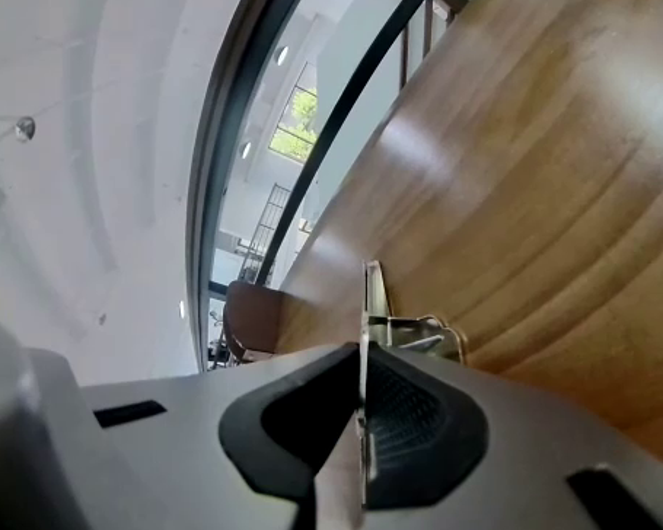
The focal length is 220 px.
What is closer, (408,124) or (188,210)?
(408,124)

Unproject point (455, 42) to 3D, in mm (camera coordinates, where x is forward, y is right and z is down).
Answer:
(143, 129, -243)

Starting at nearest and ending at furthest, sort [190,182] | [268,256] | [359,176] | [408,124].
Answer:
[408,124], [359,176], [190,182], [268,256]

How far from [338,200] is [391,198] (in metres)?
0.160

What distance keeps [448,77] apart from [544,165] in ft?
0.520

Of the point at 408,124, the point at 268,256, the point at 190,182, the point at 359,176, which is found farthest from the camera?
the point at 268,256

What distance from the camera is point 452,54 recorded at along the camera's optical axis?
5.70 inches

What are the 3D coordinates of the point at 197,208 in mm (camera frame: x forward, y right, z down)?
(478, -320, -123)

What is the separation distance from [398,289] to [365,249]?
0.071 metres

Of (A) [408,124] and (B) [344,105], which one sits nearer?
(A) [408,124]

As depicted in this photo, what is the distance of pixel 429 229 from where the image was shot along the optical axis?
13.5cm

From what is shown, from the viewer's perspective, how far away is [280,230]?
555 millimetres

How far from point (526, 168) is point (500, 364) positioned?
94 millimetres

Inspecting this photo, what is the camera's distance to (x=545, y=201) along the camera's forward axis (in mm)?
65

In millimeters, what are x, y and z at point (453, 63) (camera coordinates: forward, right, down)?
(141, 116, -199)

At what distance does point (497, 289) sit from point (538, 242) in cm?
2.8

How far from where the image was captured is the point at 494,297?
83mm

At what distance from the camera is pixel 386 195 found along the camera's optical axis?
20.1cm

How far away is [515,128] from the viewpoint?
3.20 inches

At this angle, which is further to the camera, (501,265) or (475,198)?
(475,198)

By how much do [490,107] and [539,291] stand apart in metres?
0.124

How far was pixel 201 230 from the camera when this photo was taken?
53.5 cm

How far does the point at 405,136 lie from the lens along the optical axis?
19.5 centimetres
